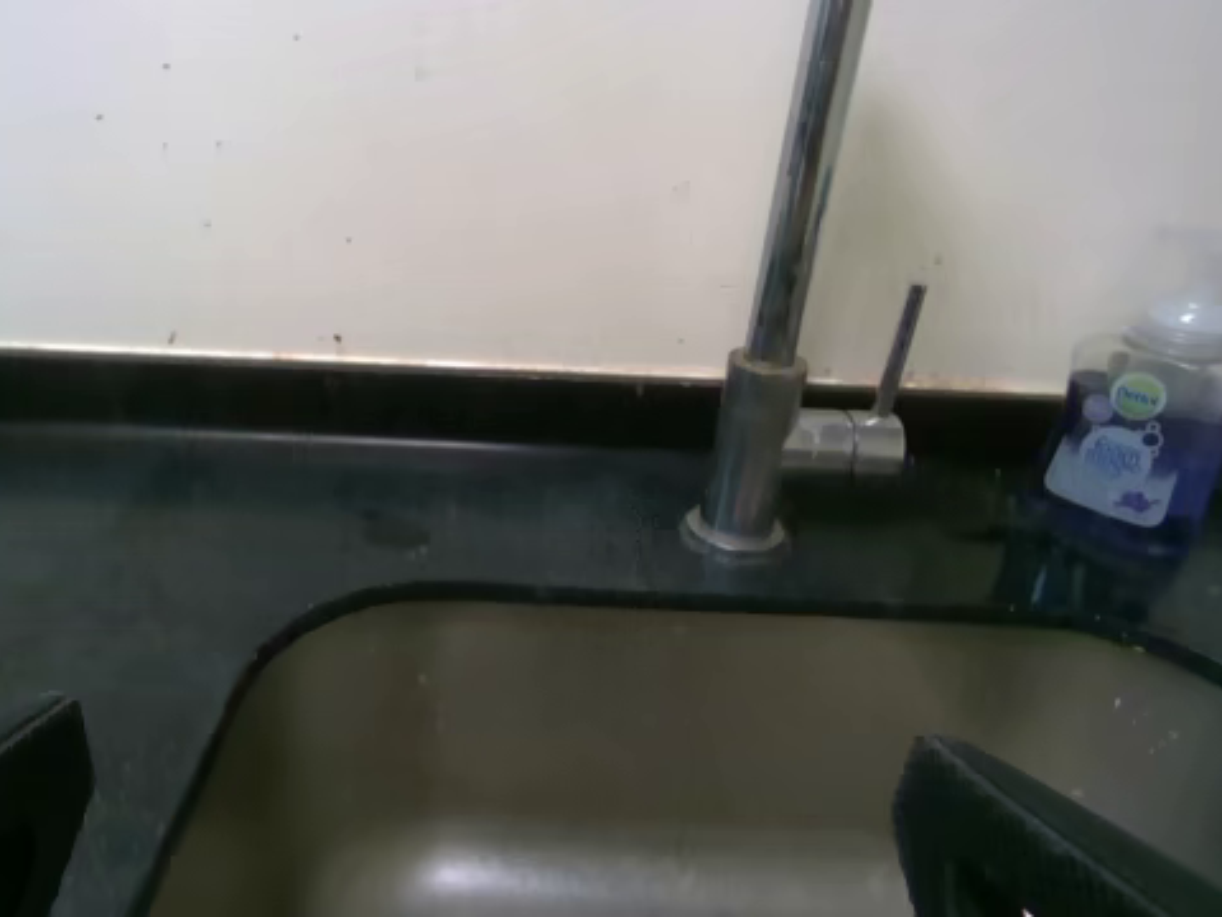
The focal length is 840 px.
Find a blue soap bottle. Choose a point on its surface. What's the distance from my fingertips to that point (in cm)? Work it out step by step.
Where the fingertips would meet: at (495, 762), depth ≈ 9.7 cm
Blue soap bottle: at (1162, 406), depth ≈ 43.3 cm
Ahead = object depth - fingertip depth = 43.3 - 9.7 = 33.6 cm
Right of the fingertips ≈ 35.0 cm
Down from the fingertips ≈ -6.6 cm
Total distance = √(ahead² + right² + down²) = √(33.6² + 35.0² + (-6.6)²) = 49.0 cm
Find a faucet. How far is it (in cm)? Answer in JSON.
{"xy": [777, 436], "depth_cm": 40.4}
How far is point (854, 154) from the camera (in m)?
0.46
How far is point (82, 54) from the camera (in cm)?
43.6
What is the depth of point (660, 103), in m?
0.45
